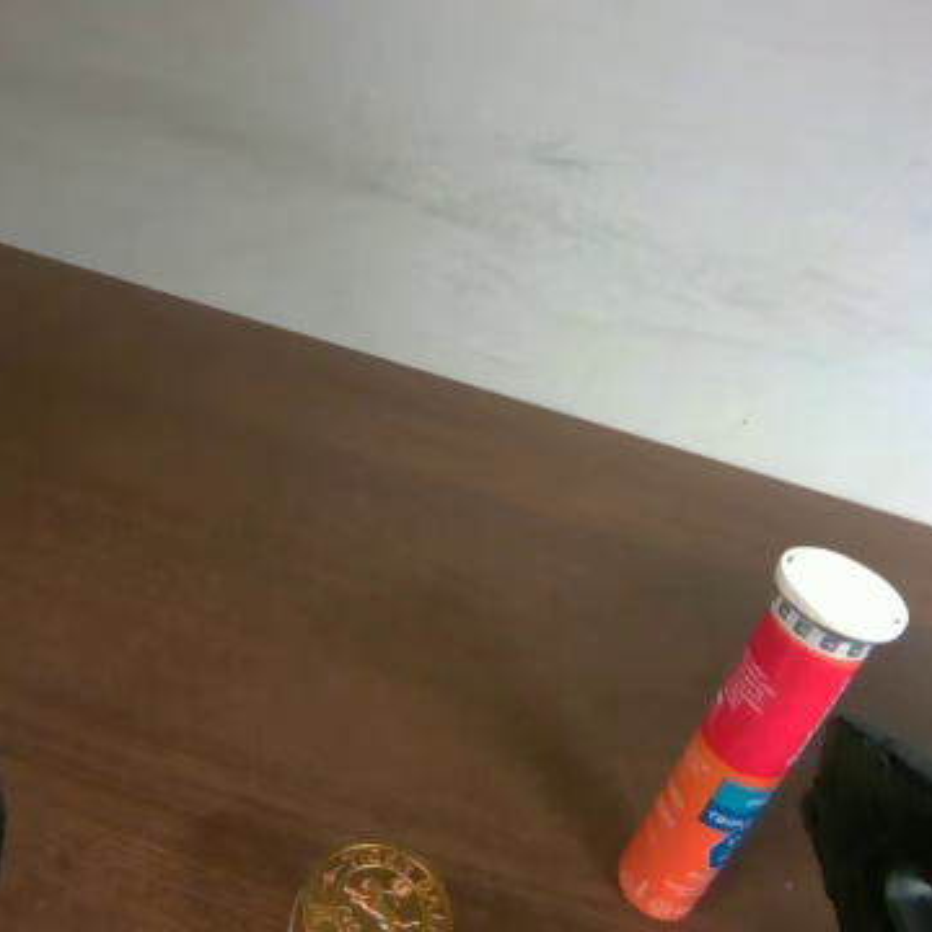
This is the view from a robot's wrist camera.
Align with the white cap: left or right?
Right
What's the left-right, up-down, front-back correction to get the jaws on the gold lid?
1.0 cm left, then 14.7 cm down, then 9.7 cm forward
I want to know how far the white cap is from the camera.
21.4 cm
